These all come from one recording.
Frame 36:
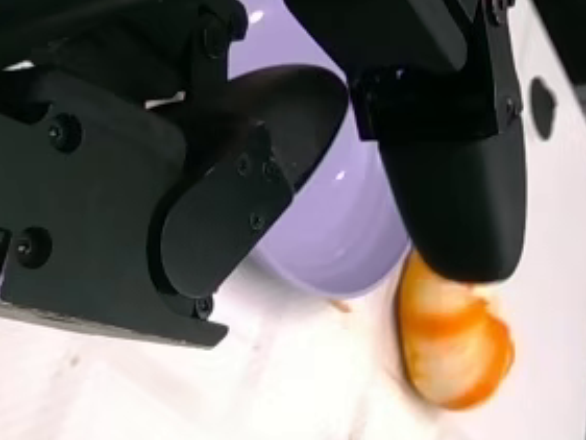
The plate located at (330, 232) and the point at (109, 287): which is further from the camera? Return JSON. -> {"value": "plate located at (330, 232)"}
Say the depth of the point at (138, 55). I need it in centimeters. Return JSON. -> {"value_cm": 12.1}
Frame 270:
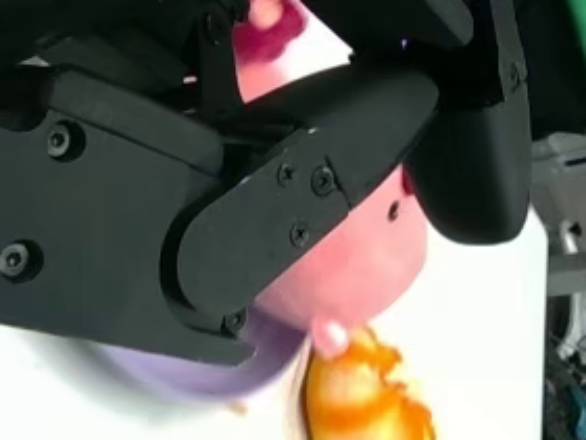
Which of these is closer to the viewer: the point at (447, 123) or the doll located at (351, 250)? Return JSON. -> {"value": "point at (447, 123)"}
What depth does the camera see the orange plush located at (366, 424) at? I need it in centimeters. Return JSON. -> {"value_cm": 45.9}
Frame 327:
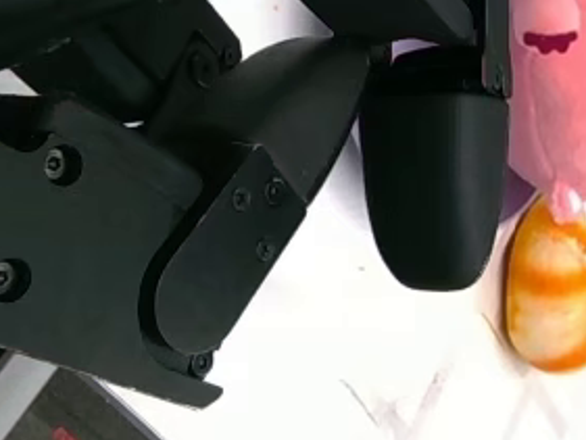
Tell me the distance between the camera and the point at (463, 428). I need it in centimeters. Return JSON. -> {"value_cm": 45.7}
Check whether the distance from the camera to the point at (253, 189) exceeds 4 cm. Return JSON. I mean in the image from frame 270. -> {"value": true}
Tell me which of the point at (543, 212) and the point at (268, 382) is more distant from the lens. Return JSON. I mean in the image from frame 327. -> {"value": "point at (543, 212)"}
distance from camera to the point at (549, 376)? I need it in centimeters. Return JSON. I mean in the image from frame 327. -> {"value_cm": 52.5}
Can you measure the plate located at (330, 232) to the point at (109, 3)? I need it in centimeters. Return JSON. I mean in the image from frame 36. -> {"value_cm": 37.4}
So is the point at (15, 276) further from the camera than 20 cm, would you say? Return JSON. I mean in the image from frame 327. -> {"value": false}
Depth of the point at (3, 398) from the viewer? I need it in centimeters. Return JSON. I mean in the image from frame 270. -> {"value_cm": 32.9}
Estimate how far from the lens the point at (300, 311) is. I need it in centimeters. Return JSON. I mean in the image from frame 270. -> {"value_cm": 38.0}
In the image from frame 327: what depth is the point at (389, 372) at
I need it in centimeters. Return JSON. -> {"value_cm": 40.1}
